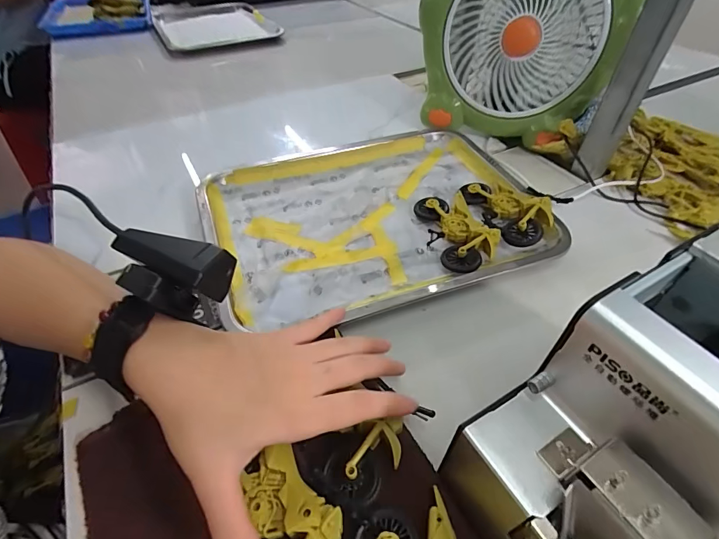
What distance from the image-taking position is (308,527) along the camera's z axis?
0.21 metres

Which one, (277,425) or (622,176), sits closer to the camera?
(277,425)

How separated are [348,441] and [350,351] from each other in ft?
0.19

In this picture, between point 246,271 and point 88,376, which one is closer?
point 88,376

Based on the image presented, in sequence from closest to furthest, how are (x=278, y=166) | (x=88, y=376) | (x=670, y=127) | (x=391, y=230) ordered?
(x=88, y=376), (x=391, y=230), (x=278, y=166), (x=670, y=127)

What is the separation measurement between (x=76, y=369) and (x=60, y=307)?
0.09 metres

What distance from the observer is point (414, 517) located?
0.756ft

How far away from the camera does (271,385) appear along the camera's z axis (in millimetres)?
223

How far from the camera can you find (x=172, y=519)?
0.24 meters

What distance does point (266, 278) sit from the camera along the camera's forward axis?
1.211 feet

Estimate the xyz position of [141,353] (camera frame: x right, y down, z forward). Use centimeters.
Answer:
(-12.0, 4.6, 21.6)

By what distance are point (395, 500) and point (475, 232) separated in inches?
9.79

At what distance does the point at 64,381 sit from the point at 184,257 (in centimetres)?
16.9

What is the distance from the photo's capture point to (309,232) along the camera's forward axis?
413 mm

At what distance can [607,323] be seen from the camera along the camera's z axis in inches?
6.83

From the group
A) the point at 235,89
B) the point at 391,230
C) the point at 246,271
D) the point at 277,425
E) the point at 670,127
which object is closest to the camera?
the point at 277,425

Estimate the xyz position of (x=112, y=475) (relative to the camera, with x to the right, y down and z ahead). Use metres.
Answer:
(-0.159, 0.132, 0.252)

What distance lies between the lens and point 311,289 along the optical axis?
0.36m

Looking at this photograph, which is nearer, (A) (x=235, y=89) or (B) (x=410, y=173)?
(B) (x=410, y=173)

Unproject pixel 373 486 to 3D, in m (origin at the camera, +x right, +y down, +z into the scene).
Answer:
(0.009, 0.133, 0.241)

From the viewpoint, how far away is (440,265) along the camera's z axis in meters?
0.39

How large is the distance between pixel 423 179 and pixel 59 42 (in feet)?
3.08

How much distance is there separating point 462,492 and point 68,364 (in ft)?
1.00
